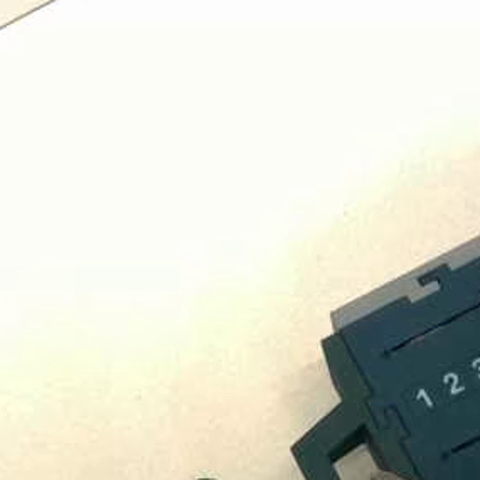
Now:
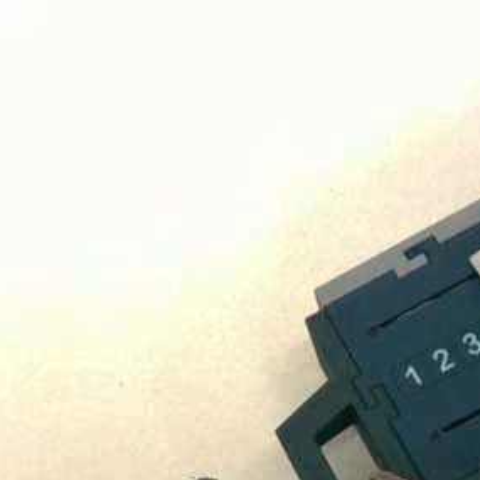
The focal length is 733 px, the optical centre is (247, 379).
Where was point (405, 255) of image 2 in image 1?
[418, 281]
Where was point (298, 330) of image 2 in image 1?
[313, 351]
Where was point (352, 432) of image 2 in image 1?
[364, 449]
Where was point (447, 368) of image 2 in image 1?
[456, 391]
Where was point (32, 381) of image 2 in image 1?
[52, 392]
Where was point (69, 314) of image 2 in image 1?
[89, 328]
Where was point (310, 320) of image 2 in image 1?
[325, 342]
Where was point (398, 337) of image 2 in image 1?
[410, 360]
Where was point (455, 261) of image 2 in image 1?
[466, 289]
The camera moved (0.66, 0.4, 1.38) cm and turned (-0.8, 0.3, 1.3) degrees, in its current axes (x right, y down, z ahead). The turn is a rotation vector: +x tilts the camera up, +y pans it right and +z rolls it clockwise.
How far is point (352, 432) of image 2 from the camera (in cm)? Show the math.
Match in image 1: (364, 449)
Lens distortion: small
With the camera's turn undone = (364, 449) rotated by (0.8, -0.3, -1.3) degrees = (361, 436)
Parallax in x = 361 - 352 = 9 px, too small to triangulate
Depth by eye ≈ 36.8 cm
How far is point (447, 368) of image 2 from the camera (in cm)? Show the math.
Match in image 1: (456, 391)
Lens distortion: small
With the camera's turn undone = (456, 391) rotated by (0.8, -0.3, -1.3) degrees = (452, 376)
Parallax in y = 376 - 368 = 8 px, too small to triangulate
Depth by eye ≈ 32.5 cm
